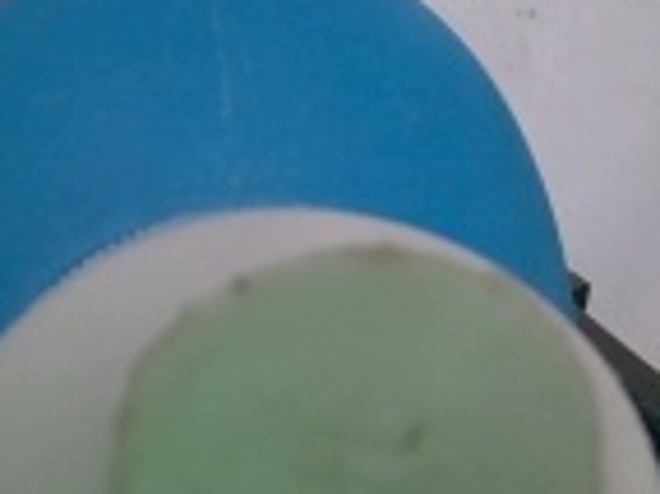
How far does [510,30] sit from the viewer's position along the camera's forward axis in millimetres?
427

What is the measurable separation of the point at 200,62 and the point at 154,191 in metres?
0.014

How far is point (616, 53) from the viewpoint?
1.425 feet

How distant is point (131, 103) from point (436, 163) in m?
0.026

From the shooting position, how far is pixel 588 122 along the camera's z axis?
433mm

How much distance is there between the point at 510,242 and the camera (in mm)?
90

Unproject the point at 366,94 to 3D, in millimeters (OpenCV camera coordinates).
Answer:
(3, -13, 89)

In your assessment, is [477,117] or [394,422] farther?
[477,117]

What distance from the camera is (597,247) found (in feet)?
1.422

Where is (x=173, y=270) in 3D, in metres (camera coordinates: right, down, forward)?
(-0.010, 0.001, 0.061)

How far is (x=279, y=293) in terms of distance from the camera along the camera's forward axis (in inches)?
2.37

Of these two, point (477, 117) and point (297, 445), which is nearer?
point (297, 445)

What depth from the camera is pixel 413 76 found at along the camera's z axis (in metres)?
0.094

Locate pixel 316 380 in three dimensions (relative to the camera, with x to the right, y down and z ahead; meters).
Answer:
(-0.001, 0.008, 0.060)

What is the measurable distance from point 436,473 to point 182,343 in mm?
17

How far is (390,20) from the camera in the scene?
9.8 centimetres

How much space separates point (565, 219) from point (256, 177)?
365 mm

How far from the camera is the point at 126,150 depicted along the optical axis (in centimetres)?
7.8
